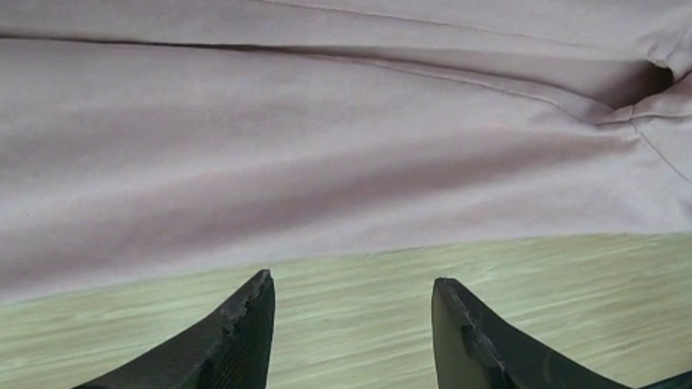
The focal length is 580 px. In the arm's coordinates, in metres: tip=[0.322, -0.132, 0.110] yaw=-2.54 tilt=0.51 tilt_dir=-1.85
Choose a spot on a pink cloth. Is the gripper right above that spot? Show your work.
Pink cloth: at (421, 40)
Going straight down, the gripper lands at: (263, 142)
Gap right in the picture ~ 0.065 m
Gap up in the picture ~ 0.032 m
Picture right, in the arm's axes = (cos(yaw), sin(yaw)) = (cos(-2.54), sin(-2.54)) = (-0.824, -0.566)
Picture up, in the arm's axes = (-sin(yaw), cos(yaw)) = (0.566, -0.824)
Move = gap right * picture right + gap up * picture up = 0.065 * (-0.824, -0.566) + 0.032 * (0.566, -0.824) = (-0.035, -0.063) m
New position = tip + move = (0.322, -0.132) + (-0.035, -0.063) = (0.287, -0.195) m
Distance to move = sqrt((-0.035)**2 + (-0.063)**2) = 0.072 m
Lined up (within 0.02 m)? 0.072 >= 0.02, so no
